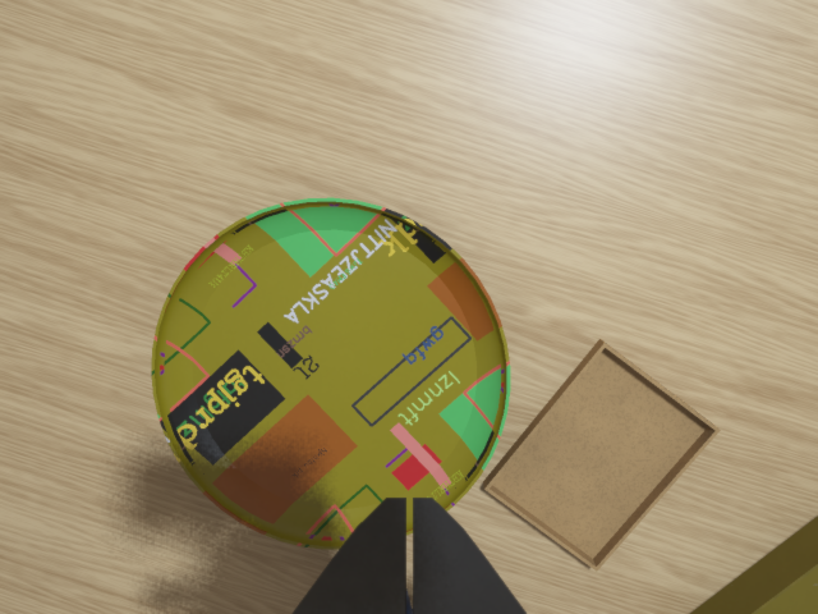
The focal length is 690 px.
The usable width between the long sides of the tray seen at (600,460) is 7.1 cm.
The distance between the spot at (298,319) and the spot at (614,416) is 17.0 cm.
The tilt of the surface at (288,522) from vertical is 50 degrees.
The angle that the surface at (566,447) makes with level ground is 0 degrees.
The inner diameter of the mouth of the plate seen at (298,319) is 17.7 cm.
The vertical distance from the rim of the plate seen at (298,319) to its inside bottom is 1.4 cm.
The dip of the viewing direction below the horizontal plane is 81 degrees.
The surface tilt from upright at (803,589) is 90 degrees.
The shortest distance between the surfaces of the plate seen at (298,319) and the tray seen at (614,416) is 1.0 cm.
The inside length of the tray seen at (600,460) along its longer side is 9.4 cm.
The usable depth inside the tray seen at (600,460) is 0.8 cm.
